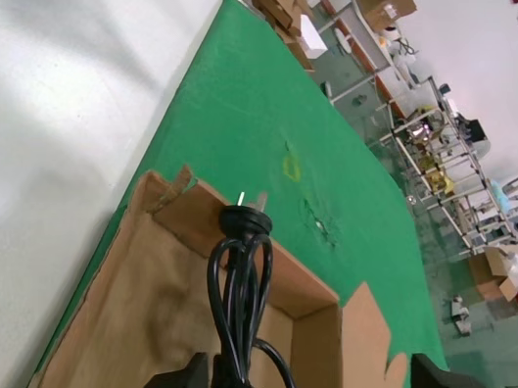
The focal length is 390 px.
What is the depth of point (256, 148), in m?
0.452
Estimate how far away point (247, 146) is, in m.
0.437
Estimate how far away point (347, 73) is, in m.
4.366
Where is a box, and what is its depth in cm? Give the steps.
Pixel: (489, 269)
Edge pixels: (482, 253), (500, 297)
Apparent span = sqrt((500 - 482)**2 + (297 - 253)**2) = 48 px
True span ~ 58.8 cm
Distance = focal length * true span / apparent span = 390 * 58.8 / 48 = 477.8 cm
